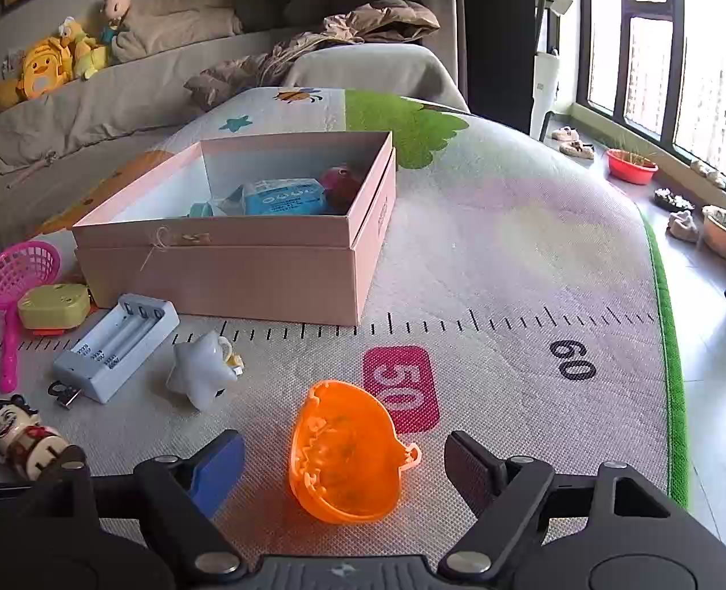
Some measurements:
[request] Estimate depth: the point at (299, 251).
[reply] 222 millimetres
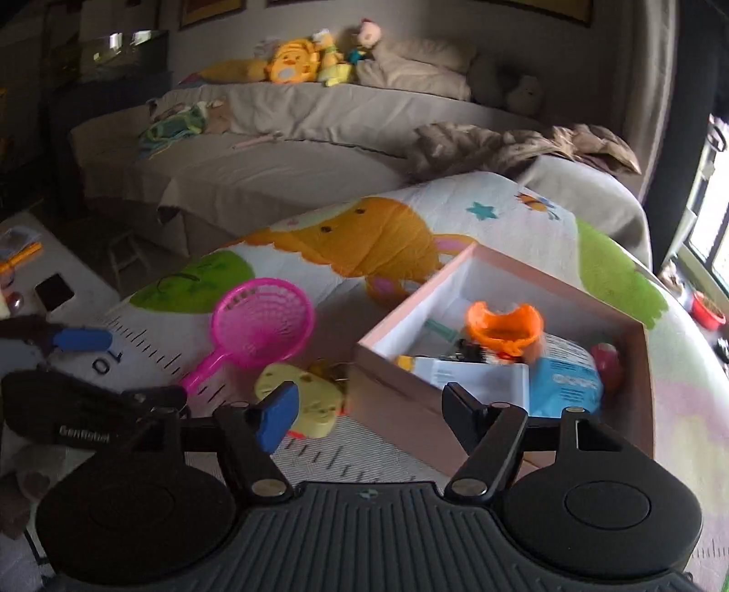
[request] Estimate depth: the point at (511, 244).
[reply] 429 millimetres
